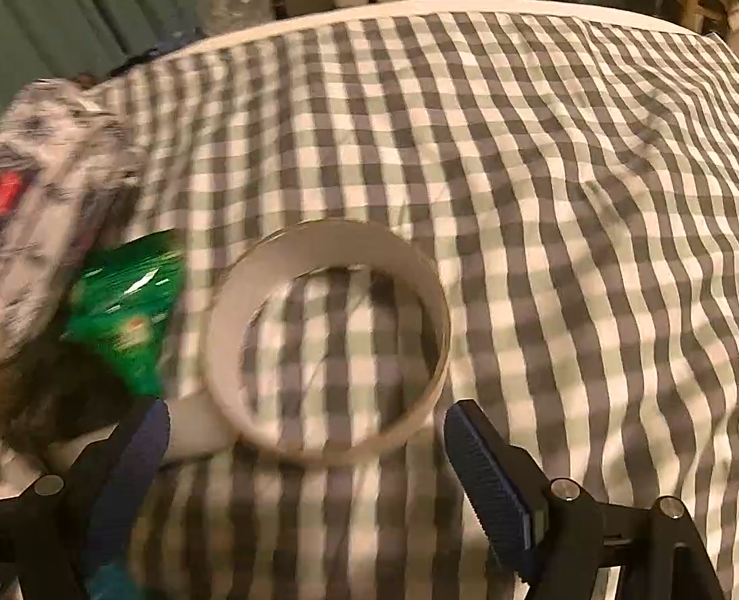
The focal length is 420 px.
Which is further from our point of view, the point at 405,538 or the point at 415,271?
the point at 415,271

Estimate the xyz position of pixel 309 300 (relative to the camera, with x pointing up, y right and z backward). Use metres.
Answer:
(0.000, -0.023, -0.162)

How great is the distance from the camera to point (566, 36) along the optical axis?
7.94 inches

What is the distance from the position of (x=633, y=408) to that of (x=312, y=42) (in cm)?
24.1

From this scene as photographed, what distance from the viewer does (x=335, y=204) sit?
0.175 meters

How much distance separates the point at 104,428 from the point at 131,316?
46 mm

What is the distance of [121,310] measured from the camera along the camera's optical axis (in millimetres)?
145

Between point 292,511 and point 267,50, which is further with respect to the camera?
point 267,50

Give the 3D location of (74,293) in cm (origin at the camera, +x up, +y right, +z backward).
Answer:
(0.2, -12.2, -14.3)

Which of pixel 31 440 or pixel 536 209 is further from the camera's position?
pixel 536 209

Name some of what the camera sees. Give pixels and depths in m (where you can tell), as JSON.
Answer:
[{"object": "checked cloth", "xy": [614, 241], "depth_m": 0.147}, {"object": "green packet", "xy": [126, 309], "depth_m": 0.146}, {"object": "white tape ring", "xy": [329, 343]}]

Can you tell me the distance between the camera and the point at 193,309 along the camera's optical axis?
0.167 metres

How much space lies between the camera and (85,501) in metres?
0.060

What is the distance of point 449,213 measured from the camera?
169 mm

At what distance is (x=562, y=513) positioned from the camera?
69 mm

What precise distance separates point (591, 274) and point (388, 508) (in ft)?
0.364

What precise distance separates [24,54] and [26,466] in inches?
70.38

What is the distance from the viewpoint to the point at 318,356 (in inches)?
5.95
